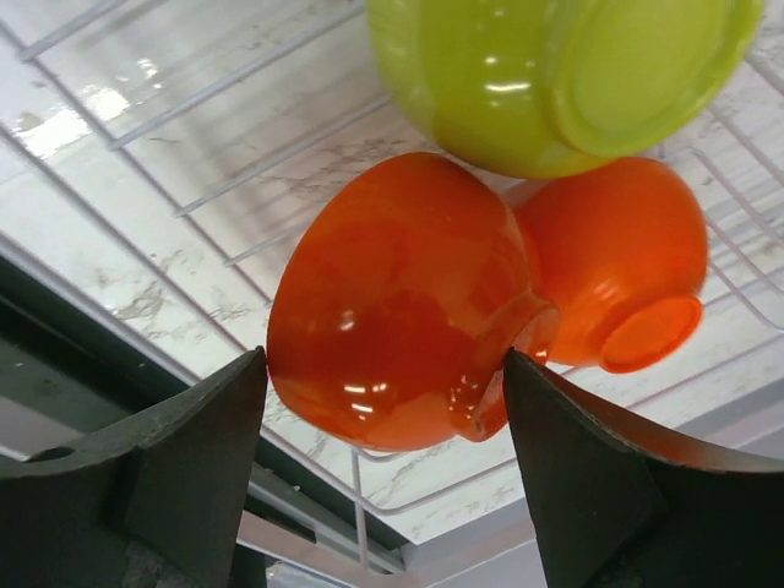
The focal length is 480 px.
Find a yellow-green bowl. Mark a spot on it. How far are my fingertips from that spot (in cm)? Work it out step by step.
Where the fingertips would meet: pixel (383, 362), depth ≈ 14.9 cm
Yellow-green bowl: pixel (551, 72), depth ≈ 10.6 cm
Ahead = object depth - fingertip depth = 10.6 - 14.9 = -4.3 cm
Right of the fingertips ≈ 3.8 cm
Down from the fingertips ≈ -7.0 cm
Straight-line distance = √(ahead² + right² + down²) = √((-4.3)² + 3.8² + (-7.0)²) = 9.1 cm
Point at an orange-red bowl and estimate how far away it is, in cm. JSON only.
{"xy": [392, 306], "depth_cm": 12.6}
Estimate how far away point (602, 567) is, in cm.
8.2
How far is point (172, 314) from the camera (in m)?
0.23
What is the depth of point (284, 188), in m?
0.20
